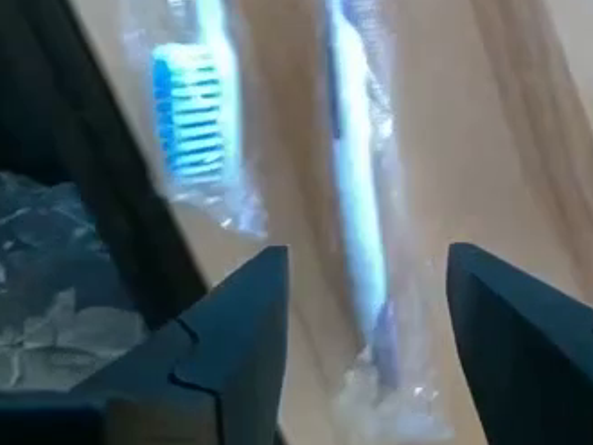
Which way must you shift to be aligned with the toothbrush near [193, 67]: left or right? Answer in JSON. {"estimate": "left"}
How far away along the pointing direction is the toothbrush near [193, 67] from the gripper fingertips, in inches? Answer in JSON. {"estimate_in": 1.0}
